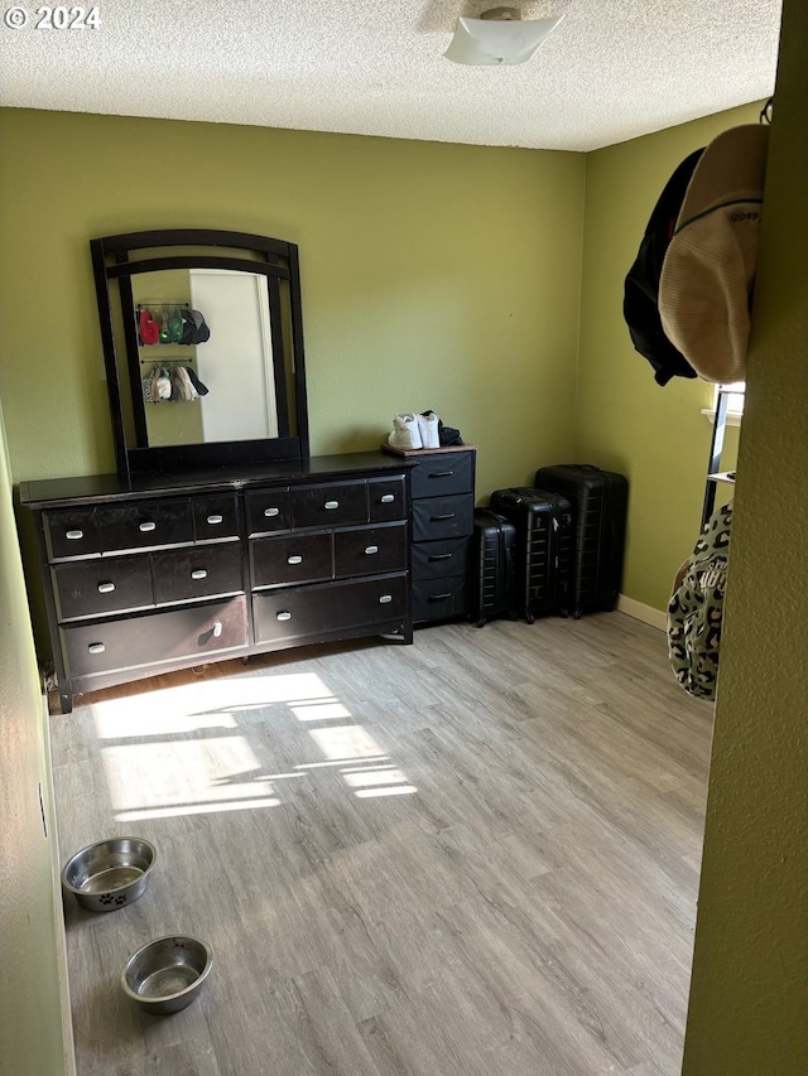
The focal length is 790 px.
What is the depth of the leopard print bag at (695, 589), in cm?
112.9
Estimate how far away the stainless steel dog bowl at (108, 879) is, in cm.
231.4
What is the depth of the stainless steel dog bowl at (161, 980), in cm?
196.7
